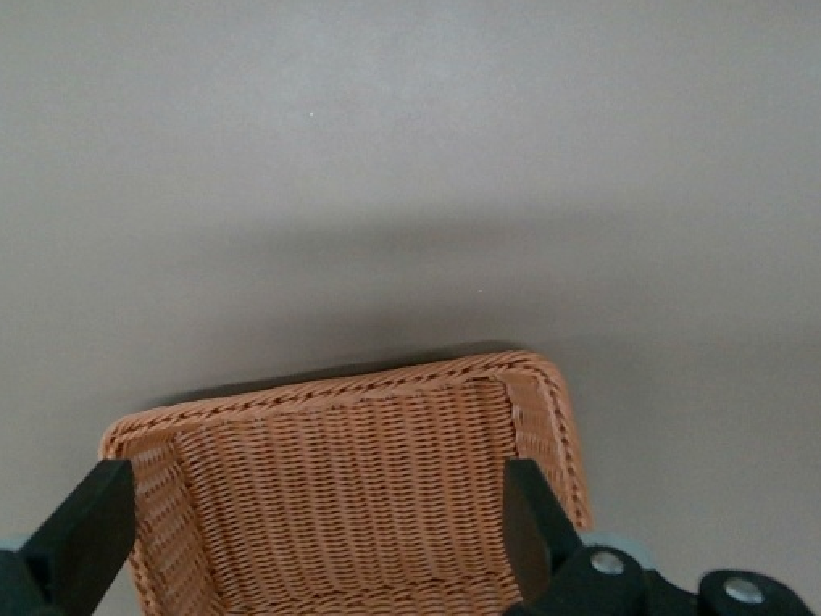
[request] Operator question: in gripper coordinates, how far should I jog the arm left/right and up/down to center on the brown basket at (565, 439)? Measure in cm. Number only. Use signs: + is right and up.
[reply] (+15.4, -10.5)
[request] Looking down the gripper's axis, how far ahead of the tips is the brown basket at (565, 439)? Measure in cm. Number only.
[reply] 26.6
